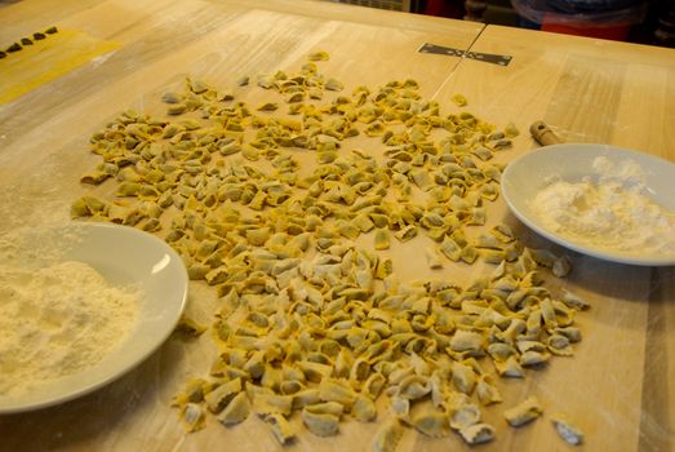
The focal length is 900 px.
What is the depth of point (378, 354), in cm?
171.0
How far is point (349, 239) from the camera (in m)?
1.90
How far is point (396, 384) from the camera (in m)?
1.67
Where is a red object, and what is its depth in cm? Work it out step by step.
Pixel: (589, 30)
Opposite edges: (541, 25), (627, 32)
Size in the image = √((627 − 541)² + (32 − 25)²) = 86 px
True size ≈ 28.0 cm
Distance = focal length × true size ÷ size in the image = 900 × 28.0 ÷ 86 = 293.0 cm
